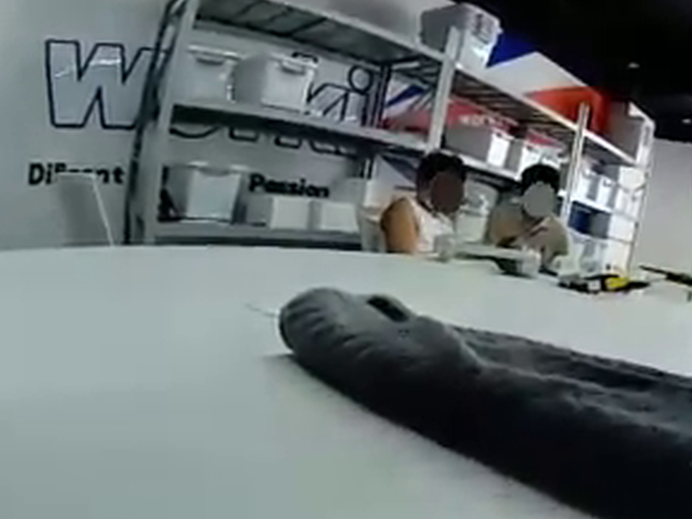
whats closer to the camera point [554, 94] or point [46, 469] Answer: Point [46, 469].
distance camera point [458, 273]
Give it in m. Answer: 1.18 metres.
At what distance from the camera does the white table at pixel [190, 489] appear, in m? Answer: 0.21 metres.
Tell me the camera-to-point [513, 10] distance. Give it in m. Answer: 3.50 metres.
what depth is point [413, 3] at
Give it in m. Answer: 3.25 metres.
